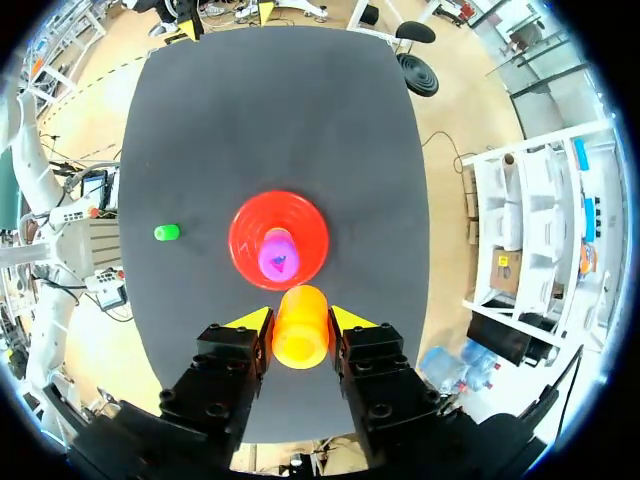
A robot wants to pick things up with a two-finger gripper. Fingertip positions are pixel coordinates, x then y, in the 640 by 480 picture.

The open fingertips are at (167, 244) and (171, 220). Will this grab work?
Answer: Yes

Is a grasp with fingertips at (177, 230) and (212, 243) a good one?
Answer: No

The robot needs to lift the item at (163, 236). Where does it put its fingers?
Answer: [[168, 220], [170, 245]]

